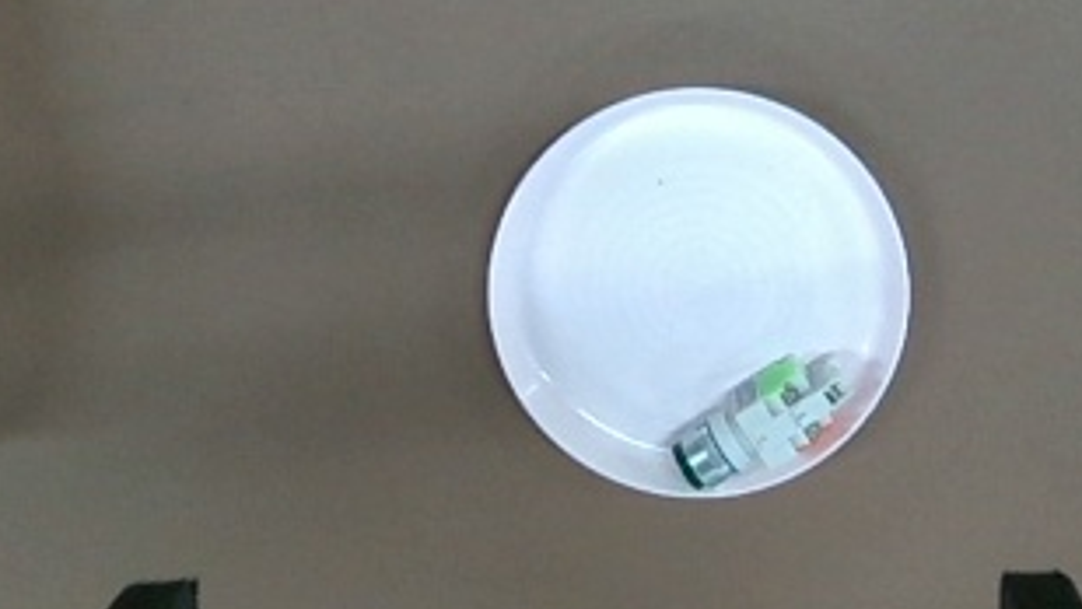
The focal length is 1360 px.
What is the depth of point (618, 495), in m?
0.624
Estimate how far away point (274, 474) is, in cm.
62.6
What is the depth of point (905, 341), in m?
0.613
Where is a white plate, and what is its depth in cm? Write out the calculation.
Pixel: (695, 236)
Edge pixels: (552, 147), (844, 439)
Span in pixels = sqrt((844 - 552)**2 + (439 - 147)**2) = 413 px
Physical span ~ 18.0 cm
Depth = focal length * physical span / span in pixels = 1360 * 18.0 / 413 = 59.3 cm
